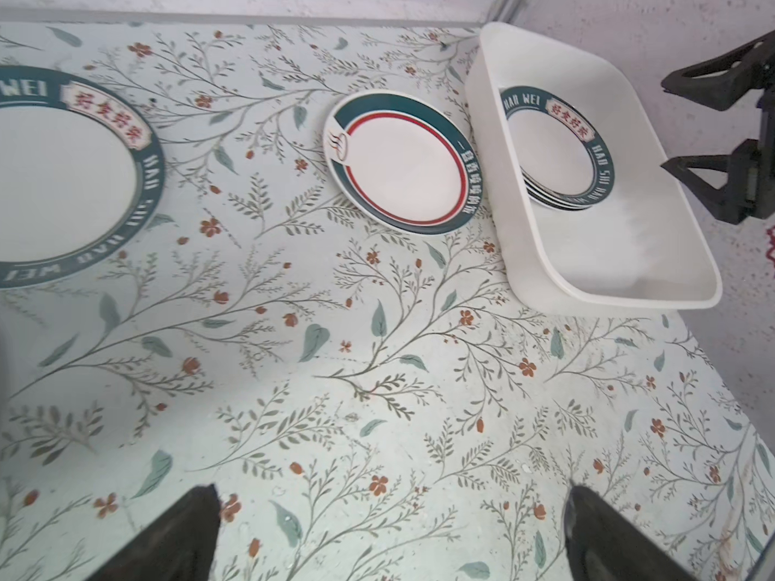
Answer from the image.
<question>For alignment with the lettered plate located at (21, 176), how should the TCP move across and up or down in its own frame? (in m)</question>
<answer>left: 0.276 meters / up: 0.041 meters</answer>
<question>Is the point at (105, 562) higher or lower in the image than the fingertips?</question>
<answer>lower</answer>
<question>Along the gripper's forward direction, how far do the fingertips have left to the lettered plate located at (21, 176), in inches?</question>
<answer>8.5 inches</answer>
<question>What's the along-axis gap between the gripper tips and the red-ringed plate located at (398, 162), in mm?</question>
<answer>351 millimeters</answer>
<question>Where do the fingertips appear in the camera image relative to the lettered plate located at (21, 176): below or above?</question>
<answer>below</answer>
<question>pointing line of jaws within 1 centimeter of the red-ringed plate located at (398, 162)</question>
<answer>nope</answer>
